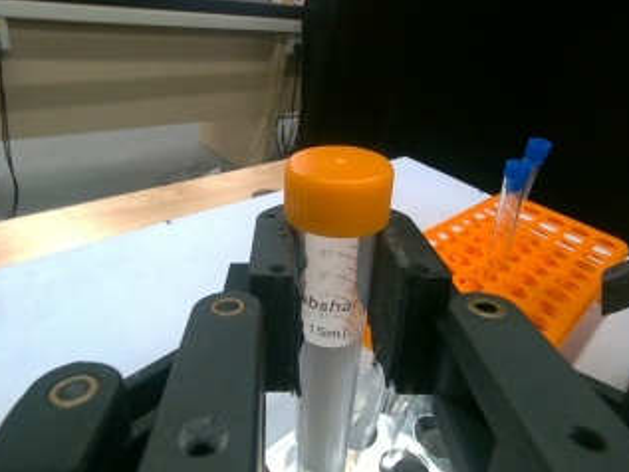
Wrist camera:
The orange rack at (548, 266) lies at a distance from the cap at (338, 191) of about 32cm.
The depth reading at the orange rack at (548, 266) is 35cm.
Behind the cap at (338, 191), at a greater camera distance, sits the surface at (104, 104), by 134cm.
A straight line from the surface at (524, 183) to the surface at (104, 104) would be 147cm long.
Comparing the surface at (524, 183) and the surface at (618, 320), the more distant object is the surface at (618, 320).
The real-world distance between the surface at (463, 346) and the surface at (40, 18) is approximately 151cm.
